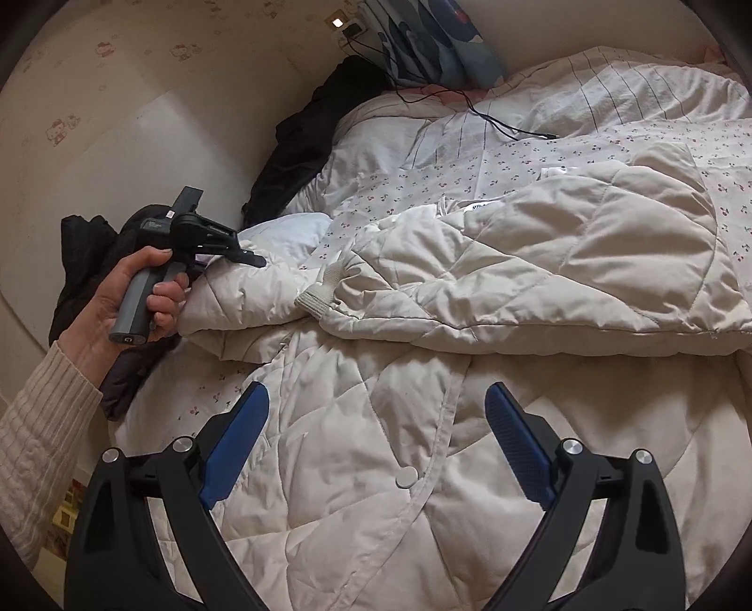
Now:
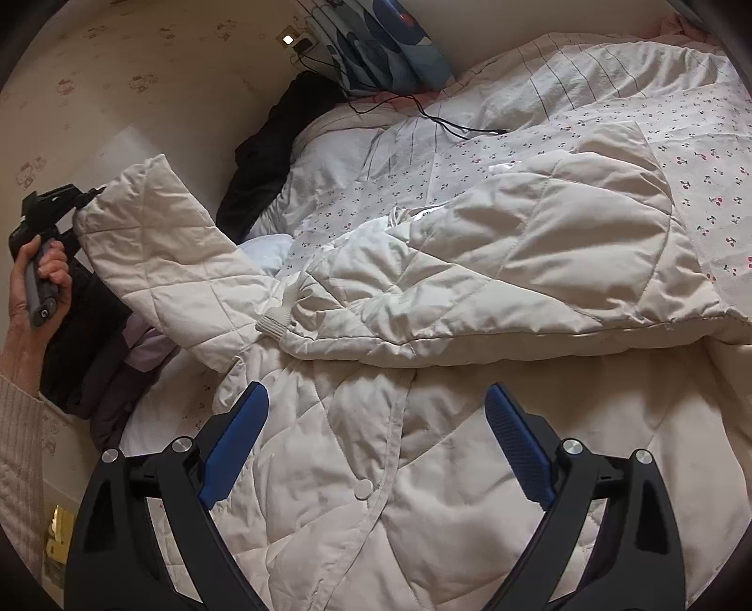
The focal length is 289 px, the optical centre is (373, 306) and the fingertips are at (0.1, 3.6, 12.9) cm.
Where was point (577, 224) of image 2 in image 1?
[636, 231]
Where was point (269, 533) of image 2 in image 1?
[291, 517]
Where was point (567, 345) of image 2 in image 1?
[626, 343]
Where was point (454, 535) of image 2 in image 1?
[507, 527]
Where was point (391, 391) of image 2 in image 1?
[446, 376]
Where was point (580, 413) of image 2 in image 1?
[630, 410]
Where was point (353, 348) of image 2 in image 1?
[408, 328]
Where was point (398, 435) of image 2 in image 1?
[450, 422]
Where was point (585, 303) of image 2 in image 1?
[644, 305]
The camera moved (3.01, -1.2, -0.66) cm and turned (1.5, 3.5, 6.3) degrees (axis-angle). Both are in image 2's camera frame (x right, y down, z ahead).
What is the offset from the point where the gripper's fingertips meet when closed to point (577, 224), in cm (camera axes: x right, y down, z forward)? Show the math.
In image 1: (636, 231)
Lens distortion: too large to triangulate
Estimated depth: about 14.1 cm
Right of the camera: about 12.5 cm
Down from the camera: about -5.0 cm
Offset = (right, down, depth) - fingertips = (12.5, -5.0, 14.1) - (0.1, 3.6, 12.9) = (12.4, -8.6, 1.2) cm
Would the fingertips close on that exact spot? no
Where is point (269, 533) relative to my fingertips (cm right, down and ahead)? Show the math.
In image 1: (291, 517)
Lens distortion: too large to triangulate
Estimated depth: about 16.3 cm
Right of the camera: about -8.2 cm
Down from the camera: about 17.8 cm
Offset = (right, down, depth) - fingertips = (-8.2, 17.8, 16.3) - (0.1, 3.6, 12.9) = (-8.3, 14.2, 3.4) cm
Would the fingertips close on that exact spot? no
